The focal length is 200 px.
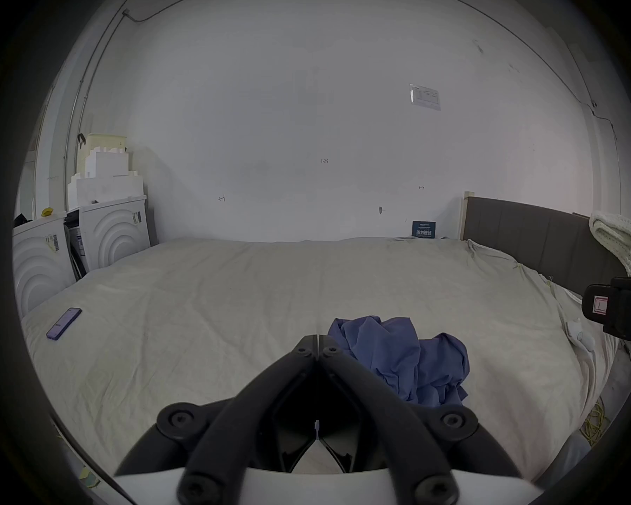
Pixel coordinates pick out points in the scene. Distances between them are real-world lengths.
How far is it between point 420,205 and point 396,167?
0.288m

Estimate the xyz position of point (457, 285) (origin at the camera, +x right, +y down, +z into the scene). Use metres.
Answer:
(0.454, 0.107, 0.530)

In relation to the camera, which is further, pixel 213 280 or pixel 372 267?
pixel 372 267

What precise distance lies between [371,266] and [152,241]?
1.576m

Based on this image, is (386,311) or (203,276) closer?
(386,311)

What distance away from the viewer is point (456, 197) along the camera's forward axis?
1.092m

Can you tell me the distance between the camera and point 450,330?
0.351 meters

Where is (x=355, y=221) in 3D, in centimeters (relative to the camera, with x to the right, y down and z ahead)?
(23.8, -18.5, 116.7)

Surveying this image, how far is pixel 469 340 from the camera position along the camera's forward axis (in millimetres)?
310

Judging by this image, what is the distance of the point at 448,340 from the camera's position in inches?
9.22

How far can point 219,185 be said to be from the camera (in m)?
1.114

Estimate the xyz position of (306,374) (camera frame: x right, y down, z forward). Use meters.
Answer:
(-0.004, 0.054, 0.078)

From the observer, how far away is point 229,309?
445 millimetres

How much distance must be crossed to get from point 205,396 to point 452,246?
1.179 metres

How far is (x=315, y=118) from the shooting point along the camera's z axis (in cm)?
99.3

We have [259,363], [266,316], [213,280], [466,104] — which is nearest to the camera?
[259,363]

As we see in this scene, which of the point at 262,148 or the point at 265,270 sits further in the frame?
the point at 262,148

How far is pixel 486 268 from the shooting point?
0.614 metres

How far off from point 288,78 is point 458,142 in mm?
1188

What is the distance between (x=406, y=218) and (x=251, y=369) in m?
1.174

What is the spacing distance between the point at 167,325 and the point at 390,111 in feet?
4.699

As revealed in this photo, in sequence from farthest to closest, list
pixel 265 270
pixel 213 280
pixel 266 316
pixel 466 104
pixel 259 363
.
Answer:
1. pixel 466 104
2. pixel 265 270
3. pixel 213 280
4. pixel 266 316
5. pixel 259 363

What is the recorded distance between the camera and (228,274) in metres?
0.641
